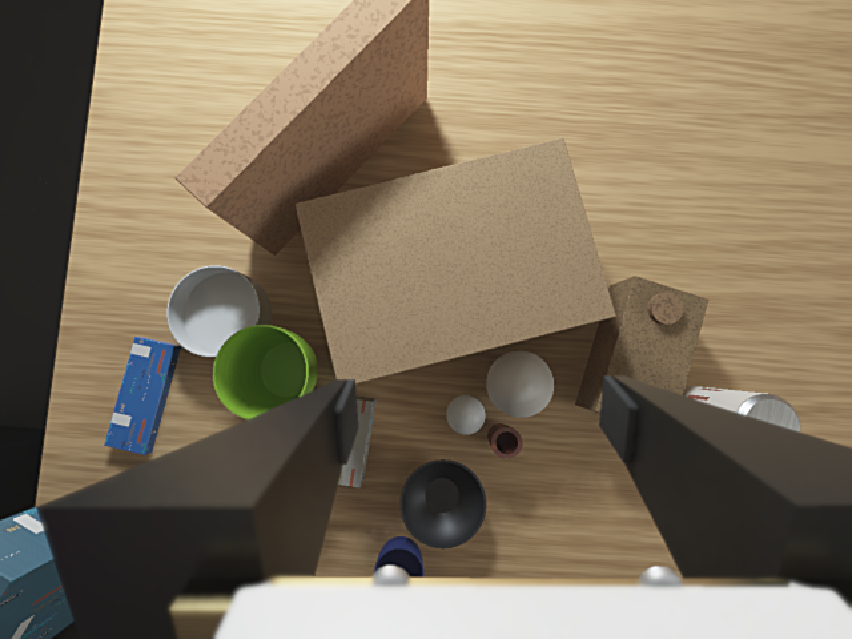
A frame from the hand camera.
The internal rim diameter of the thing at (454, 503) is 8.1 centimeters.
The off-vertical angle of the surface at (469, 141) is 90°.
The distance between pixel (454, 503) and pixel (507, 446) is 8.3 centimeters.
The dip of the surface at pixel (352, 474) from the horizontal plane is 0°.
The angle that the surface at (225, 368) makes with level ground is 88°.
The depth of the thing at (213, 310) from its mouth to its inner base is 3.0 centimeters.
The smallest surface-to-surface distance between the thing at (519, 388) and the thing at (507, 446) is 1.1 centimeters.
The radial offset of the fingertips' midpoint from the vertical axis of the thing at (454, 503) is 13.2 centimeters.
